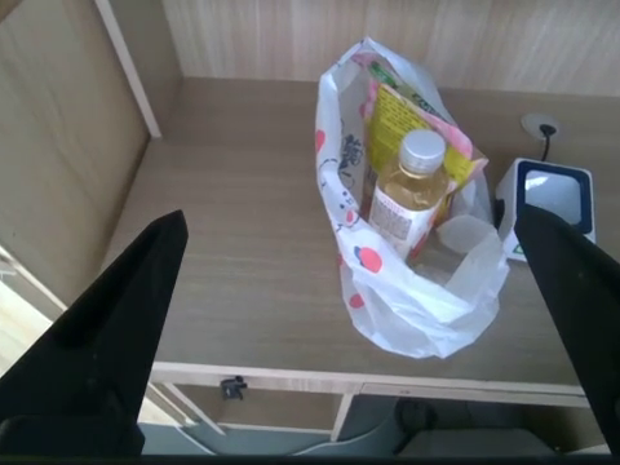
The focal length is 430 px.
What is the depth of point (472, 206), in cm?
49.5
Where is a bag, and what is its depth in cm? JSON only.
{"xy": [420, 315], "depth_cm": 40.1}
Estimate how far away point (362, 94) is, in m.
0.465
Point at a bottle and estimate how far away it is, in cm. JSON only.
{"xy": [411, 182], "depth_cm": 40.2}
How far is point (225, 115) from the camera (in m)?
0.655
